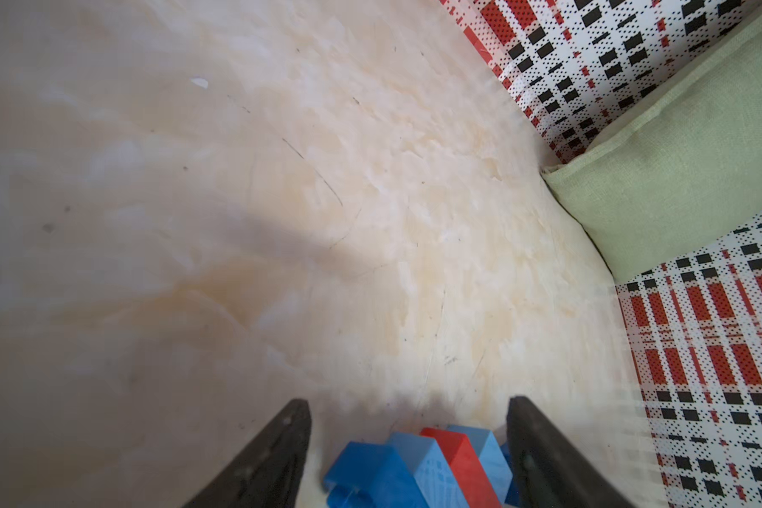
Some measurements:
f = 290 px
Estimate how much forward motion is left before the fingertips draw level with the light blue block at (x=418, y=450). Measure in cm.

Approx. 1.9 cm.

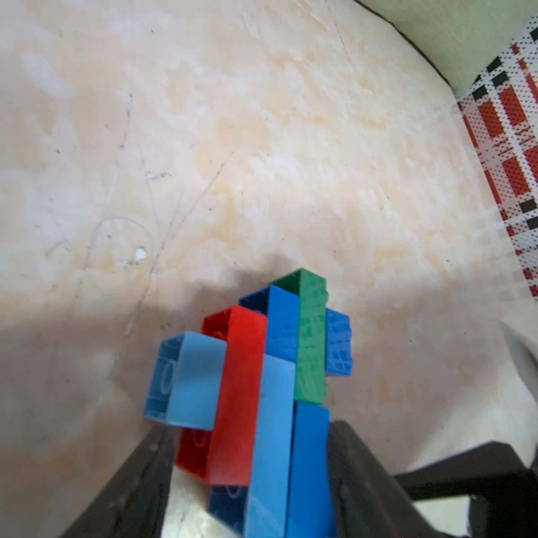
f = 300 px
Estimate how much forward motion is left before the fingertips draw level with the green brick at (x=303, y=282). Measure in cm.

Approx. 8.2 cm.

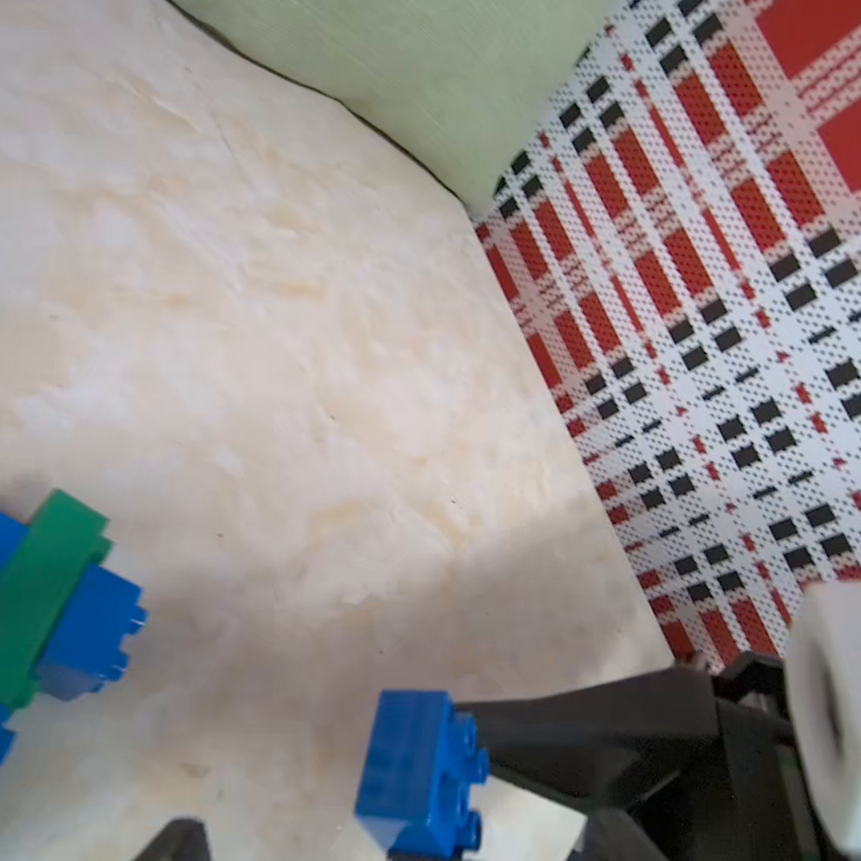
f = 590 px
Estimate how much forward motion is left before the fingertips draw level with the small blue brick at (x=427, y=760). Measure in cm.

Approx. 4.1 cm.

